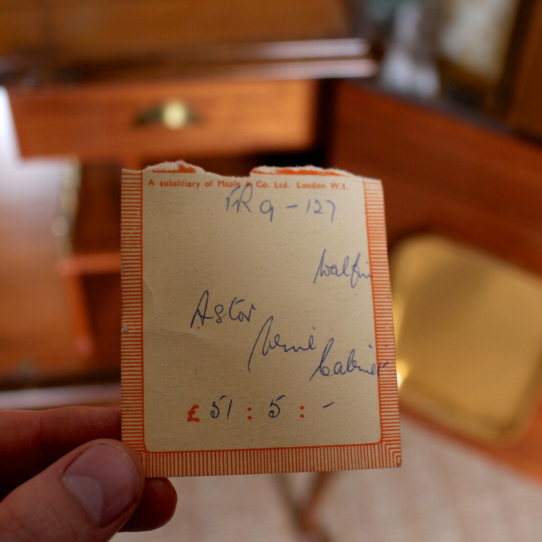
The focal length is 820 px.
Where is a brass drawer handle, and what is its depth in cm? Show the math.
Pixel: (167, 115)
Endpoints: (135, 118), (193, 113)
Size in pixels = sqrt((193 - 135)^2 + (118 - 113)^2) = 58 px
Real size: about 7.7 cm
Distance = focal length * real size / size in pixels = 820 * 7.7 / 58 = 108.9 cm
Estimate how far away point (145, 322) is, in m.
0.66
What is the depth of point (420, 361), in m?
1.17
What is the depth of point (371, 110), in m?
1.05
